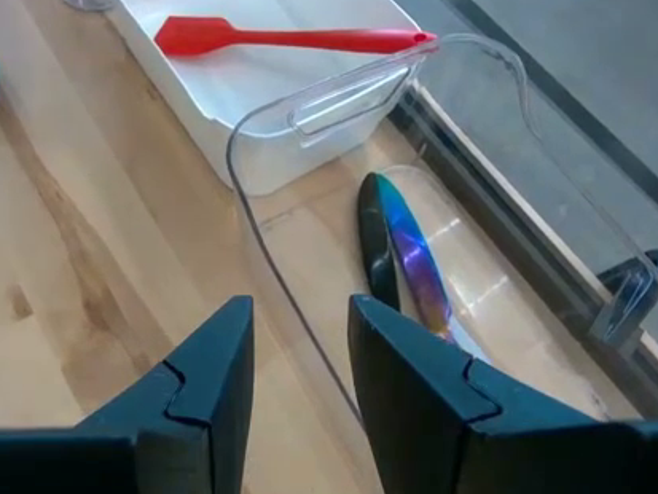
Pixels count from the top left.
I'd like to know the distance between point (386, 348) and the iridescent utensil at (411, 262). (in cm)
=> Around 25.2 centimeters.
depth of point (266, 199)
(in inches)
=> Its depth is about 13.4 inches.
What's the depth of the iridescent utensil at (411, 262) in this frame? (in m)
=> It's 0.334 meters away.
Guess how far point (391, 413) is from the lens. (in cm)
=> Its depth is about 8.5 centimeters.
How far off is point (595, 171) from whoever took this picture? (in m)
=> 1.536 meters, roughly.
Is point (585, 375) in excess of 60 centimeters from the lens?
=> no
